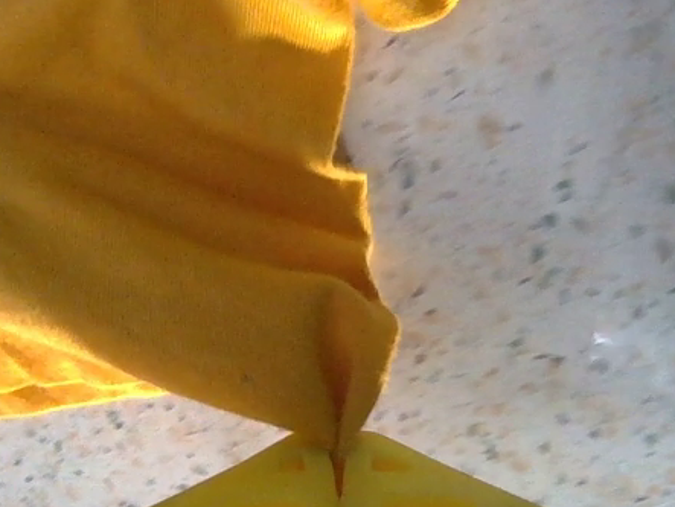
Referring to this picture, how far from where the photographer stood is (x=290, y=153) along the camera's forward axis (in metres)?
0.11

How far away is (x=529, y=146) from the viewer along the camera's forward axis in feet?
0.35

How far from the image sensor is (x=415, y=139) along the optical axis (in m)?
0.11

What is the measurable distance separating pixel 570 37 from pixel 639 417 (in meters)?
0.07

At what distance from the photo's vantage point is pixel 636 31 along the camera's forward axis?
0.326ft

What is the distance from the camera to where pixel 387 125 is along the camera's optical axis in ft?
0.37

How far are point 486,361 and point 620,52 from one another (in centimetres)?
6.2

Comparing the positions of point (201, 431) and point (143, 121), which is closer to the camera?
point (143, 121)

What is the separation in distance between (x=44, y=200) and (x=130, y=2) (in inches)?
1.62

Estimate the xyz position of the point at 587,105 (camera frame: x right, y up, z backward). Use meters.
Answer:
(0.044, 0.026, -0.104)

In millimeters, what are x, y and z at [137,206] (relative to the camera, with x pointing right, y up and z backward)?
(-39, 9, -117)

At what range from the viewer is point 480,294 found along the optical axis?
0.381ft

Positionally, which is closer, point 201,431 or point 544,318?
point 544,318

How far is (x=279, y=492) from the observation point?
2.88 inches

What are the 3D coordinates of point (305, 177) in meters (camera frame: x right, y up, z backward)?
(-0.006, 0.015, -0.114)

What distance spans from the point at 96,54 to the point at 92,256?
0.129 feet

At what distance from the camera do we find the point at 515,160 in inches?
4.28

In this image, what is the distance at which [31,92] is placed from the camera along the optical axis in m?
0.12

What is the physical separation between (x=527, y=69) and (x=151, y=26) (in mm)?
69

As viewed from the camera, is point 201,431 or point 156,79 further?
point 201,431
